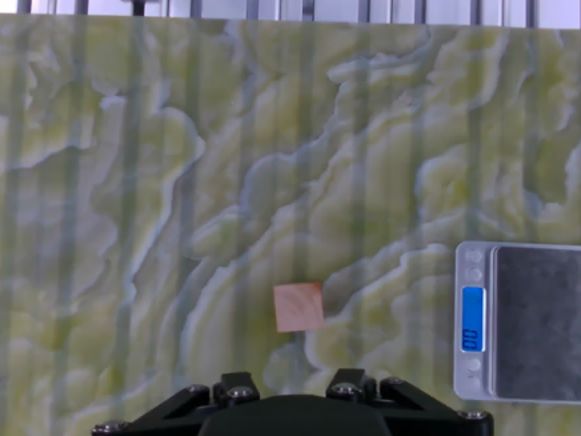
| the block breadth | 2.9 cm |
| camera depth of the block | 38.8 cm |
